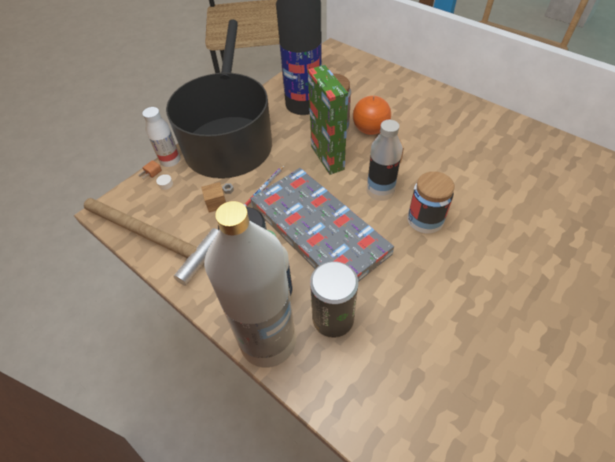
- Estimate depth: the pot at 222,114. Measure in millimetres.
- about 969 mm
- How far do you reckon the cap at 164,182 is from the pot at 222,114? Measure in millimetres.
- about 226 mm
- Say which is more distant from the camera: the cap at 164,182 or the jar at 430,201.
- the cap
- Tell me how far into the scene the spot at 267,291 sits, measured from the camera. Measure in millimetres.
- about 461 mm
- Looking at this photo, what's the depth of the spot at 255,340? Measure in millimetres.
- about 547 mm
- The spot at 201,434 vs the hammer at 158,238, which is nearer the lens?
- the hammer at 158,238
